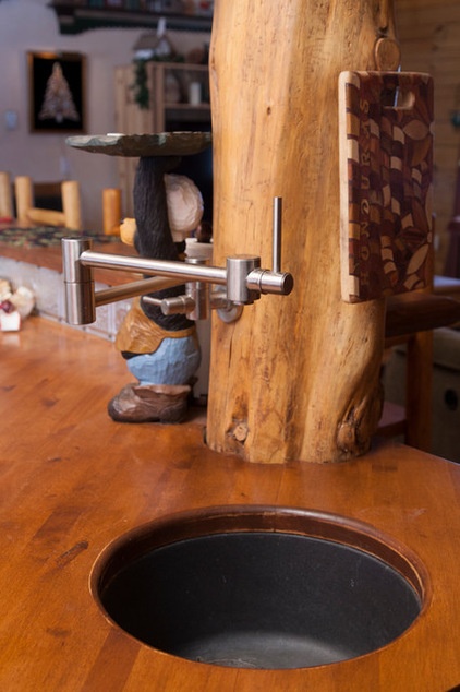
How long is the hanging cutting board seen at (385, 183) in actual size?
0.31 m

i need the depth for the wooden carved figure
2.08 m

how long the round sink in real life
0.46 m

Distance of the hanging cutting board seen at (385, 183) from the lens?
1.78 m

